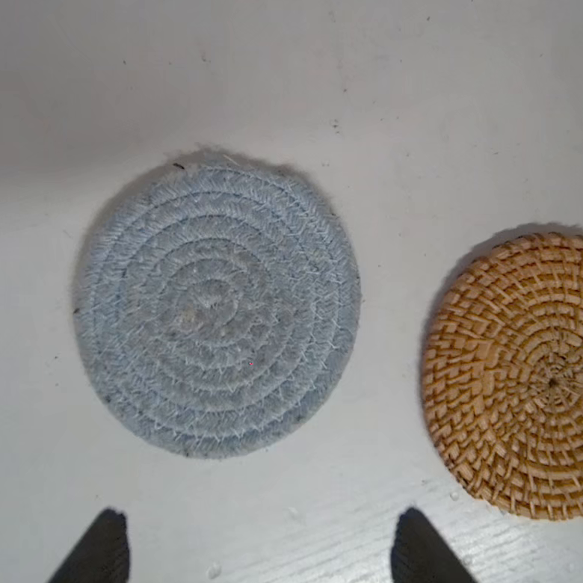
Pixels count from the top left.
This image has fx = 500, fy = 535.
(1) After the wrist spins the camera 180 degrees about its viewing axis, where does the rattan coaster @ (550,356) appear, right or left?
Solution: left
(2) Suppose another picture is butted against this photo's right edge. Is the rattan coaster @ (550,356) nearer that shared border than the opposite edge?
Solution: yes
